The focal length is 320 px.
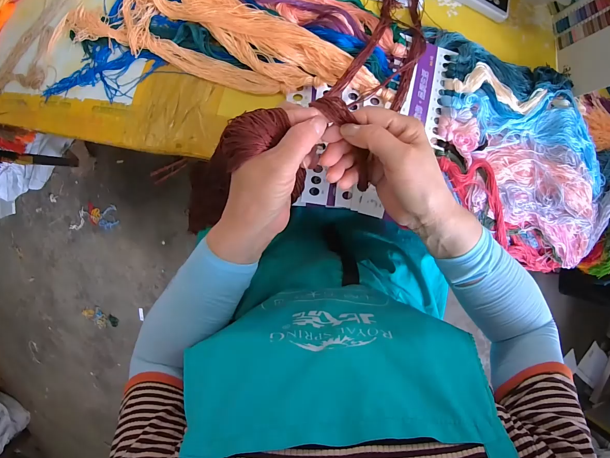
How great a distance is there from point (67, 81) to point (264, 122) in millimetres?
380

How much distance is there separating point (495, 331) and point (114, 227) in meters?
1.18

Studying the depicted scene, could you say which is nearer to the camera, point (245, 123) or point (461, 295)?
point (245, 123)

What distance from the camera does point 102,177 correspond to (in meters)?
1.01

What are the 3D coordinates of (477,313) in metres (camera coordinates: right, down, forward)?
(0.188, 0.097, 0.306)

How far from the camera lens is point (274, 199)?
255 mm

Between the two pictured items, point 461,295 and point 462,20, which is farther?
point 462,20

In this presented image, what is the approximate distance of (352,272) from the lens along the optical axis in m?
0.44

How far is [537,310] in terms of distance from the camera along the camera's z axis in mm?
284

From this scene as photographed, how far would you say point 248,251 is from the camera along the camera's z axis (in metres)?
0.28

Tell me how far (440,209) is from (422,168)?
4.1 cm

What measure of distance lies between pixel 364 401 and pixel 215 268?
172 mm

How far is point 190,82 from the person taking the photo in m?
0.37

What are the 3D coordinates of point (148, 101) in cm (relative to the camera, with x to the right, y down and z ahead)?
(-21.2, -16.6, 36.7)

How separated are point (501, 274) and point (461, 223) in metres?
0.08

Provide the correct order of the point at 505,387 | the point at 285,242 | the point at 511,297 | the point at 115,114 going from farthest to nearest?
the point at 285,242
the point at 115,114
the point at 511,297
the point at 505,387

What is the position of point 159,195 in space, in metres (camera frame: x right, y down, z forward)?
(-0.504, -0.109, 1.023)

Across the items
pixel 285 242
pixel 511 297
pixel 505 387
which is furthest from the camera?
pixel 285 242

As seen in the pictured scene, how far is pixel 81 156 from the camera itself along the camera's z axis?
0.95 m

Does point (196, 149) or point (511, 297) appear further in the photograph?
point (196, 149)

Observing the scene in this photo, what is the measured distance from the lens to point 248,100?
37.8 cm

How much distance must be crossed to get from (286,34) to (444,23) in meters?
0.26

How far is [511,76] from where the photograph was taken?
344 mm
